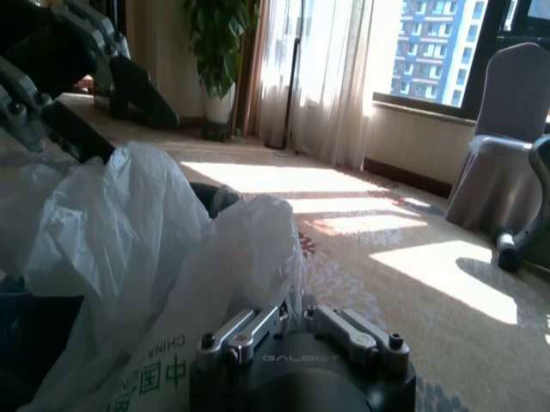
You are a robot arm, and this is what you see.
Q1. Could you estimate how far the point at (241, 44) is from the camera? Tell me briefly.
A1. That's 2.57 meters.

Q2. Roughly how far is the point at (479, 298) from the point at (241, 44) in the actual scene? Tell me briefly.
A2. About 2.34 meters.

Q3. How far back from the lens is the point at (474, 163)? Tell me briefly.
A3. 1.71 meters or so.

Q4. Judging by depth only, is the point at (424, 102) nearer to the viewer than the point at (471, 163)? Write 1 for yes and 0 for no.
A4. 0

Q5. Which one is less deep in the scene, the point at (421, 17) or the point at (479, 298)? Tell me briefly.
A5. The point at (479, 298) is closer to the camera.

